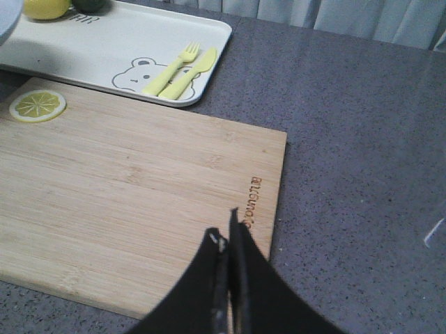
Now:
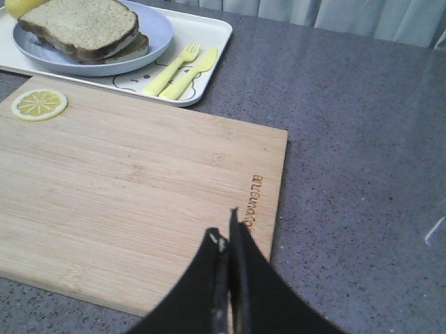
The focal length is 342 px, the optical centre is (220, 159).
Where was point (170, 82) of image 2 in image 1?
[169, 82]
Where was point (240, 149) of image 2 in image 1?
[238, 151]
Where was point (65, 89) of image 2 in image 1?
[63, 90]
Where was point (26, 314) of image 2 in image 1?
[23, 317]
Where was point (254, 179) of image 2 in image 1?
[252, 181]
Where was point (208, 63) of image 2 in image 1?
[207, 64]
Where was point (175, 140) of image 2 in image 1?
[174, 142]
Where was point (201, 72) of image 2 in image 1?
[200, 73]
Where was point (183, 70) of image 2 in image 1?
[183, 70]
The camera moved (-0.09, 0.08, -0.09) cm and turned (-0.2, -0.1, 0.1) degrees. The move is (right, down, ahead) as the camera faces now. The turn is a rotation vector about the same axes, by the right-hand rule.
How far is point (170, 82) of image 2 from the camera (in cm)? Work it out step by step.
In image 1: (169, 82)
Lens distortion: small
Corrected for the turn = (169, 82) rotated by (0.2, 0.1, -0.1) degrees = (169, 81)
Disparity in x = 169 - 170 = -1 px, too small to triangulate
Depth ~ 48.2 cm
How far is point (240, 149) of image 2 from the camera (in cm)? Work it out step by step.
In image 1: (238, 151)
Lens distortion: small
Corrected for the turn = (238, 151) rotated by (0.2, 0.1, -0.1) degrees = (239, 150)
Disparity in x = 239 - 240 = -1 px, too small to triangulate
Depth ~ 37.9 cm
